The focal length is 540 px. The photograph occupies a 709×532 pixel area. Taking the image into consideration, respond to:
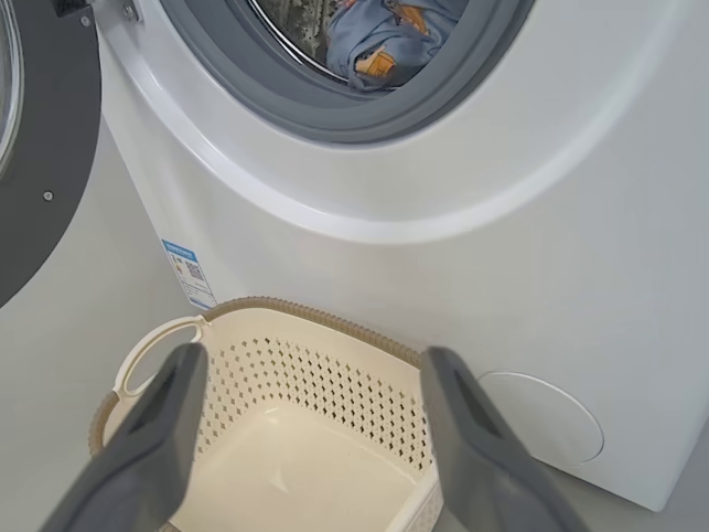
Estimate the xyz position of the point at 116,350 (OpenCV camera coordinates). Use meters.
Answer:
(-0.336, 0.118, 0.729)

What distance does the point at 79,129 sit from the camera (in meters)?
0.483

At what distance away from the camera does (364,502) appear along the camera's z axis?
0.508m

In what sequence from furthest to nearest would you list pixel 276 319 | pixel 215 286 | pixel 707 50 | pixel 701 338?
pixel 215 286, pixel 276 319, pixel 701 338, pixel 707 50

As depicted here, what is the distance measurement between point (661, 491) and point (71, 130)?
1.911 ft

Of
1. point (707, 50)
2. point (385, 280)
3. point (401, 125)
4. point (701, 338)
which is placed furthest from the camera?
point (385, 280)

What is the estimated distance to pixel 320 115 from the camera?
0.433m

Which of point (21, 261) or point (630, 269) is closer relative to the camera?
point (630, 269)

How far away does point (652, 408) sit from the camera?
1.267 ft

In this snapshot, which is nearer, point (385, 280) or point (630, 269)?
point (630, 269)

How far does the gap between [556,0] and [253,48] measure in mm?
268

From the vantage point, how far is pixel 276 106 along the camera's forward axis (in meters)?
0.455

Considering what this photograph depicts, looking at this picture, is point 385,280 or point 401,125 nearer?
point 401,125

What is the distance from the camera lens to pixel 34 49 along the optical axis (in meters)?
0.438

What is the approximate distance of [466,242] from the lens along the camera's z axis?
39.2 cm

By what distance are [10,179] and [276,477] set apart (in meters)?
0.383

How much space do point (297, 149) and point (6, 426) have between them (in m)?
0.533

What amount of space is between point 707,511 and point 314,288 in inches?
15.55

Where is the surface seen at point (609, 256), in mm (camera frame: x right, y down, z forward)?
(150, -5, 339)

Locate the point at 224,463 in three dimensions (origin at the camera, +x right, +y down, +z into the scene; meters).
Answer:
(-0.141, 0.214, 0.564)

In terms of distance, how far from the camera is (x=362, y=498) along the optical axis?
51.2 centimetres

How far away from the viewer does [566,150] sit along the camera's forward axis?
1.061ft

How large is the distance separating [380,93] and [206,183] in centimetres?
19.9
